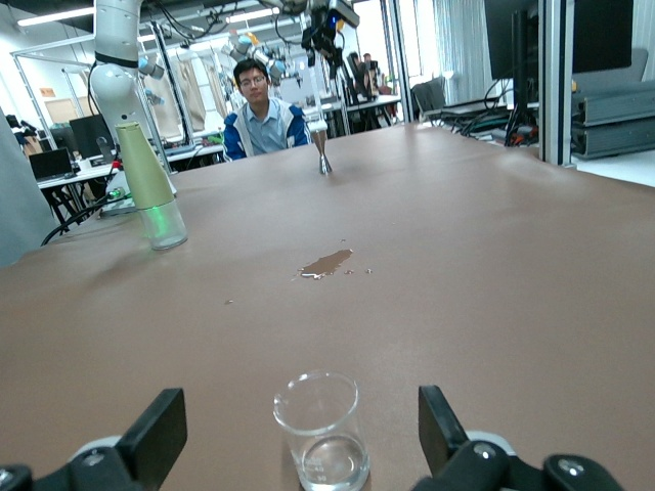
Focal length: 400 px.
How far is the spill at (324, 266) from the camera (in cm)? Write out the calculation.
Physical size ≈ 7.4 cm
Edge pixels: (302, 276), (349, 256)
Size in pixels = √((349 - 302)² + (276 - 256)²) = 51 px
Depth = focal length × physical size / size in pixels = 400 × 7.4 / 51 = 58.0 cm
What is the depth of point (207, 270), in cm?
61.8
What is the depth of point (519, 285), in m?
0.40
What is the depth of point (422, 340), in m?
0.35
